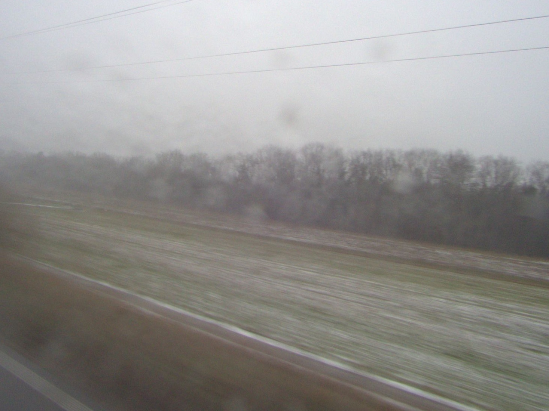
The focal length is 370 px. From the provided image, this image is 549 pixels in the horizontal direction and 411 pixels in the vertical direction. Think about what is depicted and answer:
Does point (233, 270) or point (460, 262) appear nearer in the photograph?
point (233, 270)

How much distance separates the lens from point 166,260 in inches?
1086

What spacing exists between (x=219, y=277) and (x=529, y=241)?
8113 centimetres

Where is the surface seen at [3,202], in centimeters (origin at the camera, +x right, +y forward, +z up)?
(-926, 1240, 9)

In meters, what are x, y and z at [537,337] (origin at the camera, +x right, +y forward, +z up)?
(13.52, 19.26, -6.56)

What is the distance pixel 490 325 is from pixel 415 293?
22.0ft

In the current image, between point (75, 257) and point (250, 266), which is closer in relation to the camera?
point (75, 257)

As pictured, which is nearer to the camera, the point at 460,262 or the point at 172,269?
the point at 172,269

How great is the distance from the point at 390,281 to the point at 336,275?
4.49m

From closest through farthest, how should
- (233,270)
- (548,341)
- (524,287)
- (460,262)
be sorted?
(548,341)
(233,270)
(524,287)
(460,262)

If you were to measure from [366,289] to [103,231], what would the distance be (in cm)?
3006

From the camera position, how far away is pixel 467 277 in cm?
4052

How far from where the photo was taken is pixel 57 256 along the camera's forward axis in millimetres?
24041

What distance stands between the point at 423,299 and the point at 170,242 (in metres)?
25.3

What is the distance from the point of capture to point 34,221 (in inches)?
493

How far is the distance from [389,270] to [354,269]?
15.6ft

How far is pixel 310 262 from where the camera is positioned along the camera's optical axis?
36580 mm

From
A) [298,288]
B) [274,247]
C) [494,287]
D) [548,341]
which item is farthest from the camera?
[274,247]

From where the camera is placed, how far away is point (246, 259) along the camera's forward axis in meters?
33.7

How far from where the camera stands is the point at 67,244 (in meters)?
28.8

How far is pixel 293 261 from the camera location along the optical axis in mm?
36274

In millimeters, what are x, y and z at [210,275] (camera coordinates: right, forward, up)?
(-4283, 24385, -4485)

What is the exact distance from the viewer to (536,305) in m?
28.0
